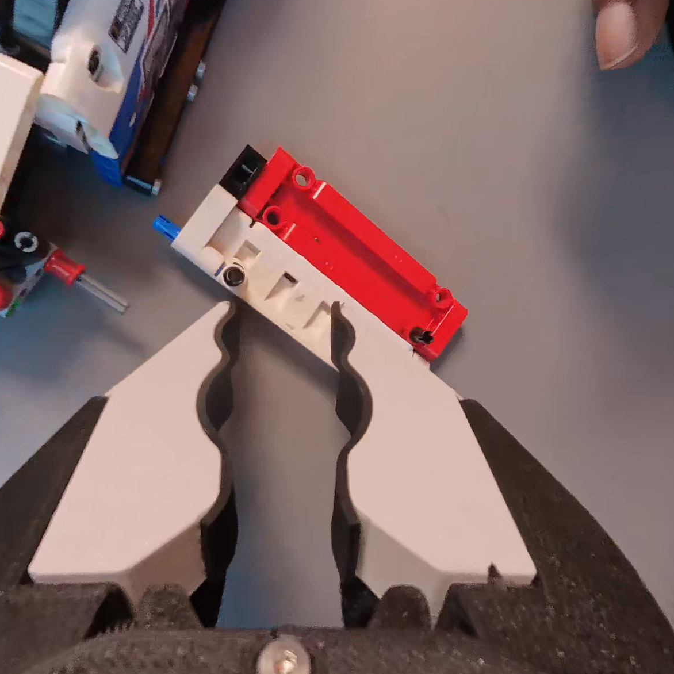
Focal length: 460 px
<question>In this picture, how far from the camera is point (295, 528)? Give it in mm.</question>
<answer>161 millimetres</answer>
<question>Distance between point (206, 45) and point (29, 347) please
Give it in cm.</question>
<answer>11 centimetres</answer>
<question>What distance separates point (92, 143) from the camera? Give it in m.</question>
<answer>0.11 metres</answer>
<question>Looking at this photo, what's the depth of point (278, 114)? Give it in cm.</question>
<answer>16 centimetres</answer>
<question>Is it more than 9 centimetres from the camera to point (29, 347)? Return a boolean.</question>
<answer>True</answer>
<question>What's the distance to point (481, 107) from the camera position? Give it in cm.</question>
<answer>19 centimetres</answer>
